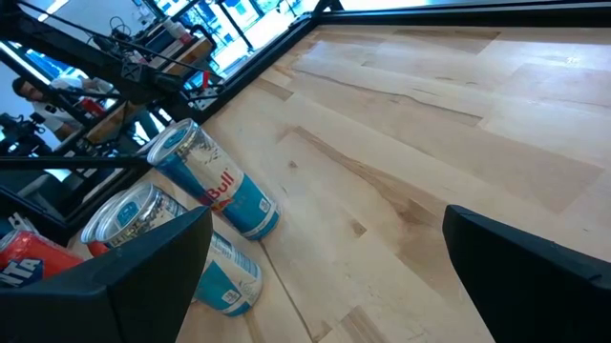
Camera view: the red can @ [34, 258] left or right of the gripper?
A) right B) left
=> B
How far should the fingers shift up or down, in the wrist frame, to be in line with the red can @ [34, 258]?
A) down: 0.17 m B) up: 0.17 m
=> A
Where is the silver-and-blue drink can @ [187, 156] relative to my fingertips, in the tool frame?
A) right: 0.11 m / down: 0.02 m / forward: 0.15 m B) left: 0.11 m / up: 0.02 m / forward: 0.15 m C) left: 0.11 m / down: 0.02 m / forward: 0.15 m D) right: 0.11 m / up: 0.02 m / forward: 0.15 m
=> C
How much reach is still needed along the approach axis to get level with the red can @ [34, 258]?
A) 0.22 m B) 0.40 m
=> A
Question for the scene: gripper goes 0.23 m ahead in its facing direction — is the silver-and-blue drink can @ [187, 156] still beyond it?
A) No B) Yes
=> A
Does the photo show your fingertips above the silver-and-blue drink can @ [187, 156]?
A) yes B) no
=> B
